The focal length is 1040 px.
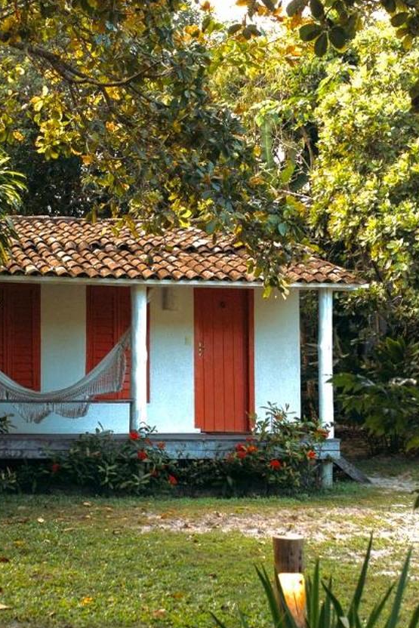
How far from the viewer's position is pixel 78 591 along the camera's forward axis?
22.1ft

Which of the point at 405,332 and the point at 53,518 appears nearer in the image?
the point at 53,518

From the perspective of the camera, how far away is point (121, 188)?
6300mm

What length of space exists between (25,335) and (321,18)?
1196 centimetres

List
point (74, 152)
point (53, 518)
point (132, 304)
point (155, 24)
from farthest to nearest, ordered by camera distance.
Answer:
point (132, 304), point (53, 518), point (74, 152), point (155, 24)

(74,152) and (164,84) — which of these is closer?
(164,84)

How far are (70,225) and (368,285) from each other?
4338mm

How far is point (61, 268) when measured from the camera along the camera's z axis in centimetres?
1317

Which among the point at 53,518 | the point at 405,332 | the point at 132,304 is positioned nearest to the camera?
the point at 53,518

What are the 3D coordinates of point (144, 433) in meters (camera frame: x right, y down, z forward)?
(-0.82, 1.50, 13.08)

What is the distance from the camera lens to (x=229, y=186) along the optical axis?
238 inches

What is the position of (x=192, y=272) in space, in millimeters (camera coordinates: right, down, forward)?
(-231, -538, 13597)

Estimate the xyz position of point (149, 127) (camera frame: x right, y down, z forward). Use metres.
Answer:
(-0.36, -1.10, 6.14)

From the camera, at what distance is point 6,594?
6.55m

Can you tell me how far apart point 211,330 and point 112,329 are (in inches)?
56.3

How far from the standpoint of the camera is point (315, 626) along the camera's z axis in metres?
2.74

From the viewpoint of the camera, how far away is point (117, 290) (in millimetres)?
15167

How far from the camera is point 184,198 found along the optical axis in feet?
19.9

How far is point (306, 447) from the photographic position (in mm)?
13030

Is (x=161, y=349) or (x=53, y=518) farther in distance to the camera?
(x=161, y=349)

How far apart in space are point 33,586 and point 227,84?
1092 centimetres

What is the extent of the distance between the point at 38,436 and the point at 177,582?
5861 mm

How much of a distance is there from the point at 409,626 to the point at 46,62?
477 cm
